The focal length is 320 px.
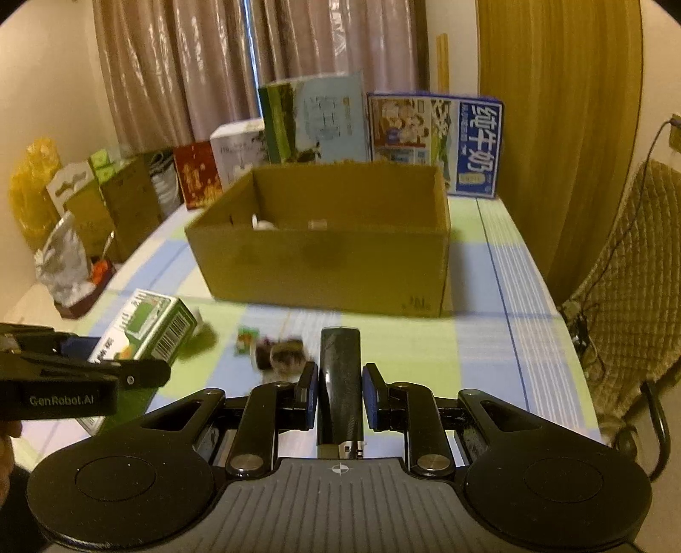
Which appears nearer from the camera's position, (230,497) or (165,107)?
(230,497)

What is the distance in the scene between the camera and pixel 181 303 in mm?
206

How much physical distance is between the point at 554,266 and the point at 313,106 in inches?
32.98

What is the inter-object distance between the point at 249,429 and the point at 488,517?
0.056m

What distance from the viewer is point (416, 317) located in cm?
41.1

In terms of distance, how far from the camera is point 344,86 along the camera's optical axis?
512mm

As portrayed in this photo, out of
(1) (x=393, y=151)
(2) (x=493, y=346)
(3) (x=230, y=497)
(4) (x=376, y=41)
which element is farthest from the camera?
(4) (x=376, y=41)

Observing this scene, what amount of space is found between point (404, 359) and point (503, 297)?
7.28 inches

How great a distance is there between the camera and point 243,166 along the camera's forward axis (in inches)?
25.53

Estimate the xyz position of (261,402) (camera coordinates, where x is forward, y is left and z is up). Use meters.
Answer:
(0.085, 0.023, -0.031)

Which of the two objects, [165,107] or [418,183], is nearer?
[418,183]

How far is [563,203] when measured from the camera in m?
0.708

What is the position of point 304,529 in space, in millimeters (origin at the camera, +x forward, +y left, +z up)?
(40, 6, -37)

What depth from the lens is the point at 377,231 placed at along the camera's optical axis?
0.331 metres

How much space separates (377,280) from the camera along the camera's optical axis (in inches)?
14.82

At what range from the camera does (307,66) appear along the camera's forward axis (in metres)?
1.224

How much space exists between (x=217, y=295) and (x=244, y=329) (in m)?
0.097

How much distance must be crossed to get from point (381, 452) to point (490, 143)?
0.606 meters

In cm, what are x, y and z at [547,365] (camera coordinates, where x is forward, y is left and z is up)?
(32.4, -25.3, -8.8)

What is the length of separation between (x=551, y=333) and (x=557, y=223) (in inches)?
22.75

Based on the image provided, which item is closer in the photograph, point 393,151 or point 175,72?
point 393,151

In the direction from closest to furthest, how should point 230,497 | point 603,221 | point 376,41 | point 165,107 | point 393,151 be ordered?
point 230,497 < point 393,151 < point 603,221 < point 376,41 < point 165,107

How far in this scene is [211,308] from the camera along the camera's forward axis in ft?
1.508
